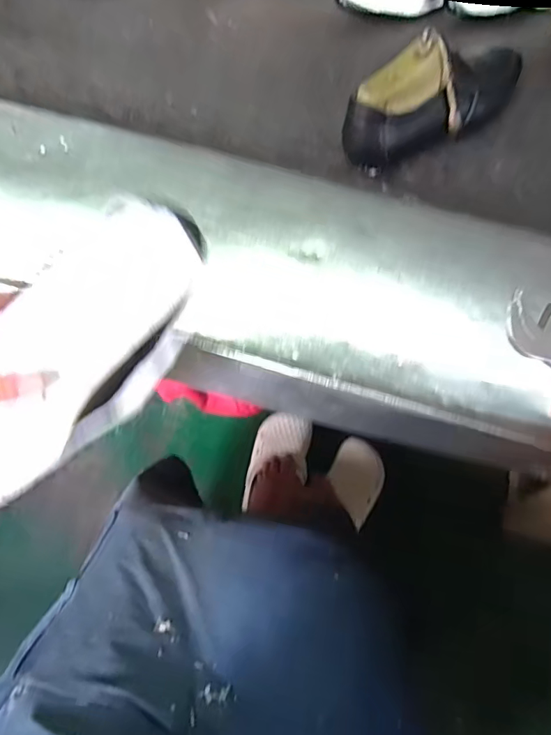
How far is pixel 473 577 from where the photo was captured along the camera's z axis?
0.992 m

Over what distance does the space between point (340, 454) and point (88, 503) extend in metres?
0.524

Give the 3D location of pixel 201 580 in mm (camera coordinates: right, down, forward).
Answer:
(-81, 231, 552)

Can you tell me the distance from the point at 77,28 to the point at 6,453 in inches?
24.40

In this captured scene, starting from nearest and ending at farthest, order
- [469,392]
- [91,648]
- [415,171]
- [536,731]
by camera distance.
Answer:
[469,392], [91,648], [415,171], [536,731]

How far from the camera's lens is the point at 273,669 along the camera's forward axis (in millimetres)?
498

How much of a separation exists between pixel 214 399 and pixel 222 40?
68.1 centimetres

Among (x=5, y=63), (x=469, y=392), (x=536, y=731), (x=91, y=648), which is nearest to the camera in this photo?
(x=469, y=392)

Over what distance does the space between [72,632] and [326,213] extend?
0.477 m

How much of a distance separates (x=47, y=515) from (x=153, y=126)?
30.37 inches

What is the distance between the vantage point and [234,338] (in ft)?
1.455

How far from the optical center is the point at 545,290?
18.72 inches

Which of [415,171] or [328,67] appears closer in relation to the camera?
[415,171]

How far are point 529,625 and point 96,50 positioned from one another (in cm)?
112.4

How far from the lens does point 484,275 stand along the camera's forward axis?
48.0cm

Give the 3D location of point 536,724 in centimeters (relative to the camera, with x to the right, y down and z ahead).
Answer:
(42.5, 58.2, 83.0)

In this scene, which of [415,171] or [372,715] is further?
[415,171]

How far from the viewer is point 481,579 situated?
982 millimetres

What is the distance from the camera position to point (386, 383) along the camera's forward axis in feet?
1.413

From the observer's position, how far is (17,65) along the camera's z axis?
2.149ft

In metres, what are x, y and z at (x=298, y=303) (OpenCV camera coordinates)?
(0.021, -0.058, 0.461)

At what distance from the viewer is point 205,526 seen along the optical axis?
0.575m

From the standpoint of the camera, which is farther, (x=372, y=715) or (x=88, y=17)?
(x=88, y=17)
